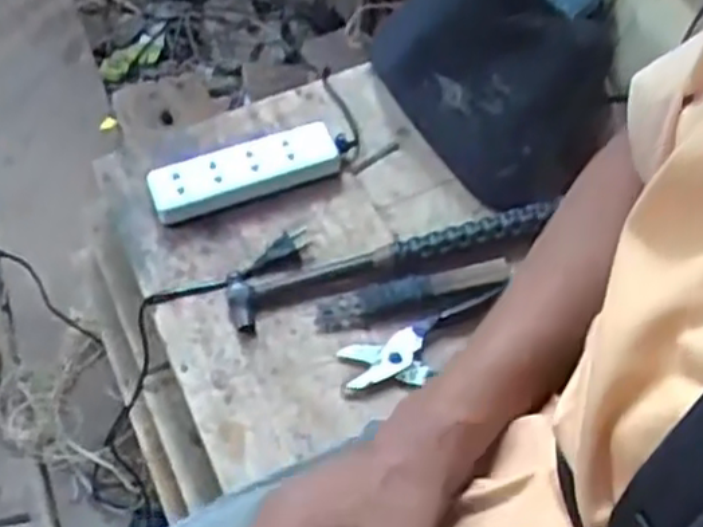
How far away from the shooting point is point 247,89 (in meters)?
1.467

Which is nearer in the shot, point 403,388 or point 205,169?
point 403,388

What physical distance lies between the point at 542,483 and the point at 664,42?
20.17 inches

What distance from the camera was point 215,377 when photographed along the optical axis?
728 mm

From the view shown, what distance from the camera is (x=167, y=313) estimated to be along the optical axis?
75.5 centimetres

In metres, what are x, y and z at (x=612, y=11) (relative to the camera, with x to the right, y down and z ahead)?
(0.232, -0.225, 0.796)

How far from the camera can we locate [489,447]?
41.9cm

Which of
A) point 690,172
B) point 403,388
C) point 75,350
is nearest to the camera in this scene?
point 690,172

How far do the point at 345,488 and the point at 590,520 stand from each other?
0.359 ft

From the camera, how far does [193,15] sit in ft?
5.153

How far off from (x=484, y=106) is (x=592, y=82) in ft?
0.308

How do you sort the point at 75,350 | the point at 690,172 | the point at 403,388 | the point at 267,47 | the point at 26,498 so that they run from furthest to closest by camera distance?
1. the point at 267,47
2. the point at 75,350
3. the point at 26,498
4. the point at 403,388
5. the point at 690,172

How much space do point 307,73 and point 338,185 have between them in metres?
0.641

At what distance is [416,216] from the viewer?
2.672ft

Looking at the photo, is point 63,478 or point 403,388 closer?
point 403,388

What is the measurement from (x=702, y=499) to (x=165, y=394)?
0.573 m

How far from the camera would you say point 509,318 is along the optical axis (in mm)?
442

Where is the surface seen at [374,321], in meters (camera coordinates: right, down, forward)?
(0.019, 0.048, 0.746)

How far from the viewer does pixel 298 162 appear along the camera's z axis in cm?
79.7

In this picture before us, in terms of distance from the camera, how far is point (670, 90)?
410 millimetres

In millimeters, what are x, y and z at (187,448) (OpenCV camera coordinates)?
(-137, 155, 760)

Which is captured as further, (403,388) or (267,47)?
(267,47)

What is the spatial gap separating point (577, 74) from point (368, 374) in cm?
31.3
